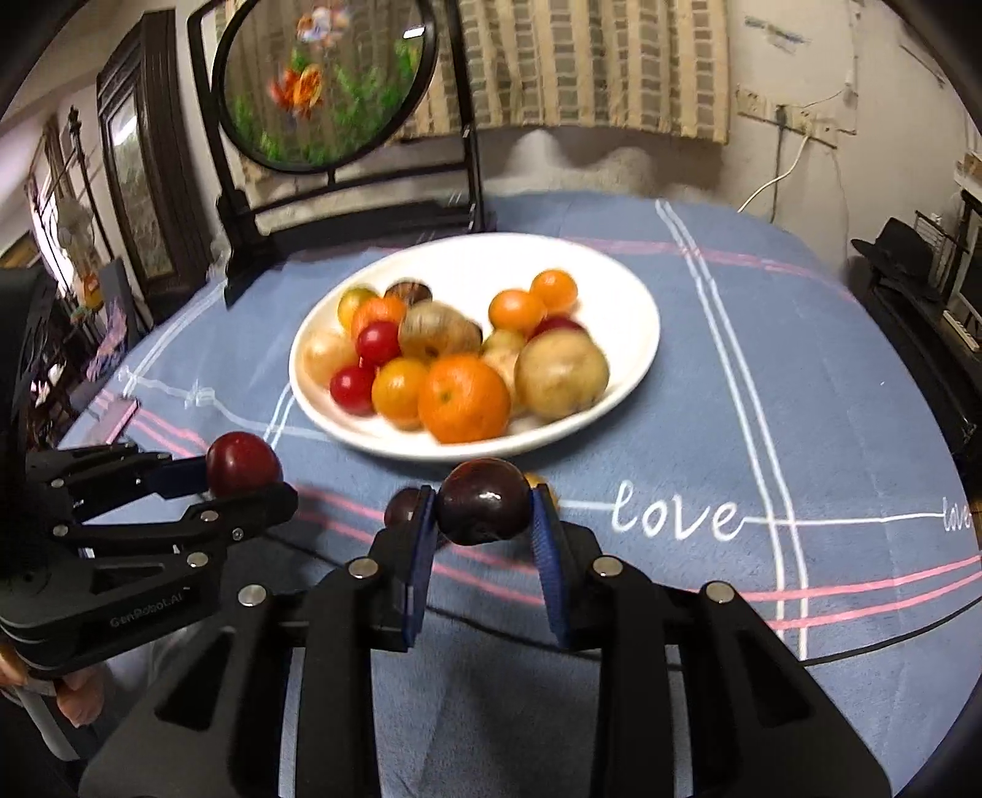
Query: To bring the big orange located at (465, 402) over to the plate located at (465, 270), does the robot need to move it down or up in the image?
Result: up
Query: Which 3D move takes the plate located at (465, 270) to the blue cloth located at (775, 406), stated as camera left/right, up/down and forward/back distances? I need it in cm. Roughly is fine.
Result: 20 cm to the right, 12 cm down and 15 cm back
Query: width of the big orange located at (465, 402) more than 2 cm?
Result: yes
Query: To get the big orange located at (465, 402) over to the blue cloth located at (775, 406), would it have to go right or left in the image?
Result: right
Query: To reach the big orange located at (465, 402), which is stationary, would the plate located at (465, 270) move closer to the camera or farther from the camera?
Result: closer
